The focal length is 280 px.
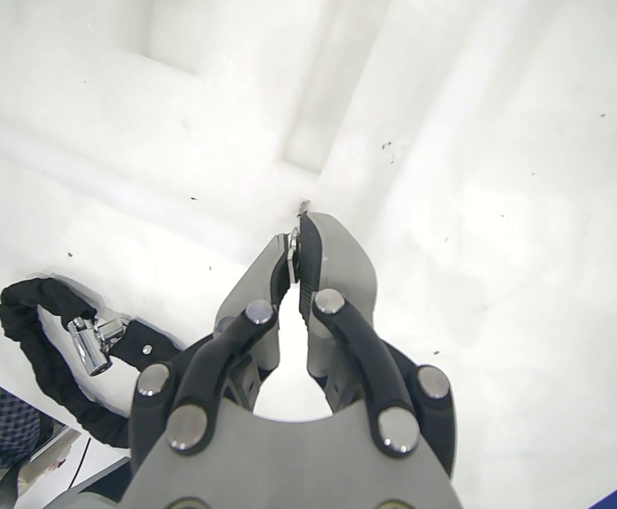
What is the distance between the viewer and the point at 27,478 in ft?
2.174

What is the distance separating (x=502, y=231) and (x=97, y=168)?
237mm

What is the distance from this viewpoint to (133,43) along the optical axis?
126mm

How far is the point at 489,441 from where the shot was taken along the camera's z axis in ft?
0.783

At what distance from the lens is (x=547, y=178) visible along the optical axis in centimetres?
14.7

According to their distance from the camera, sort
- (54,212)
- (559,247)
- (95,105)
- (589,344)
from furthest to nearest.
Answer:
(54,212) > (589,344) > (559,247) > (95,105)

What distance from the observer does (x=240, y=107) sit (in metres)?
0.131

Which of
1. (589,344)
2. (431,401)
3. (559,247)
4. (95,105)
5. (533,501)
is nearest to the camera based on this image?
(431,401)

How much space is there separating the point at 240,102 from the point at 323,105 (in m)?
0.041

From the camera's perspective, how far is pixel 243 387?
3.12 inches

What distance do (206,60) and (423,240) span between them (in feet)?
0.508

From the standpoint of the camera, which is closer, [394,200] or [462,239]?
[394,200]

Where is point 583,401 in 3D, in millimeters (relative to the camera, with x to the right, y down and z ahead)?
(211, 114, 206)

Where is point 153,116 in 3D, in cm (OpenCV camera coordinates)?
(-8.2, -7.2, 13.8)

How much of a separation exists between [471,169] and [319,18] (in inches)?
4.33

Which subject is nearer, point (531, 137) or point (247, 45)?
point (247, 45)

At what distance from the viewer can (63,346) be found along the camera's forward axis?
289 mm

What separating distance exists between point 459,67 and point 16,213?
13.40 inches

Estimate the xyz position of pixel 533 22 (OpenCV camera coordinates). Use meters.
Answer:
(0.108, -0.111, 0.118)

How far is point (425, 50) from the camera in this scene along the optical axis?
0.108 metres

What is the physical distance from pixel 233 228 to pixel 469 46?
0.136 meters

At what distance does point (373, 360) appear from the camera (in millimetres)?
73

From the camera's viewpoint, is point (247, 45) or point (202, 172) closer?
point (247, 45)
